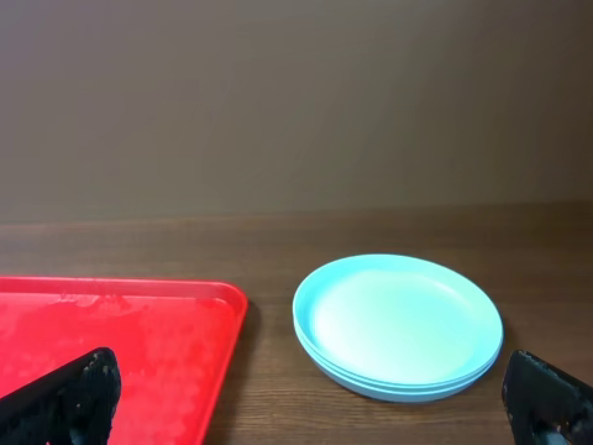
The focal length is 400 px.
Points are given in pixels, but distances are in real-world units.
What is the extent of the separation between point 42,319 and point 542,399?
461mm

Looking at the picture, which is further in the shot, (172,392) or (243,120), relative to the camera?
(243,120)

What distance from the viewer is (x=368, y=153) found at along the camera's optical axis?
0.598 meters

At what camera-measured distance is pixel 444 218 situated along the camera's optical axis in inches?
23.70

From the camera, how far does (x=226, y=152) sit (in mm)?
593

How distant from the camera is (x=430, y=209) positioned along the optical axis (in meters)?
0.638

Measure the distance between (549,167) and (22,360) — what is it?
28.35 inches

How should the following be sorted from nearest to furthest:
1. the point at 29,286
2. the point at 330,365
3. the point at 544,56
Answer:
the point at 330,365
the point at 29,286
the point at 544,56

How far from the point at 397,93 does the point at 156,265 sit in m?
0.399

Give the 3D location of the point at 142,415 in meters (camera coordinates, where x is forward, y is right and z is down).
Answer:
(0.305, -0.115, 0.145)

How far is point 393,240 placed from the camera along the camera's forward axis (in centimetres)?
54.6

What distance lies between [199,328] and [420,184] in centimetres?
40.2

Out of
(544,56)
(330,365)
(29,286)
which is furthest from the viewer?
(544,56)

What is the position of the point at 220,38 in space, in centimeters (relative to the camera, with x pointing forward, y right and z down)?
(52.6, -9.9, -24.0)

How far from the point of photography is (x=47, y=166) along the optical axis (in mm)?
597

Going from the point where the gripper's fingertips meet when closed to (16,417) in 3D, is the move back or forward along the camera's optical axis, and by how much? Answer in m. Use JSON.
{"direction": "back", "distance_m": 0.030}

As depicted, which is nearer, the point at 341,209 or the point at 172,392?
the point at 172,392

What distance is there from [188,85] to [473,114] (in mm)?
408

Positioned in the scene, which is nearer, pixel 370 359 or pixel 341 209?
pixel 370 359

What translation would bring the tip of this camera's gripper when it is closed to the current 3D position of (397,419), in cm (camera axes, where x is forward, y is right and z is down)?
(19.8, 7.1, 11.1)

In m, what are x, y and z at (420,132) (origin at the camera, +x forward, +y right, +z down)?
(0.585, 0.184, -0.133)

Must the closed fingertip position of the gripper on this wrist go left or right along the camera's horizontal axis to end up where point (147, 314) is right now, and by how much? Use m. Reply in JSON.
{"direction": "left", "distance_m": 0.155}

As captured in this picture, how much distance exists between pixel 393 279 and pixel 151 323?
0.254 meters

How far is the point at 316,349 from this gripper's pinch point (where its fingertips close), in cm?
24.5

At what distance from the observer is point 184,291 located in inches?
17.28

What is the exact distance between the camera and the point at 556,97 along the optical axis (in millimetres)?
565

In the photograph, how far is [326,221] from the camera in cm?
60.6
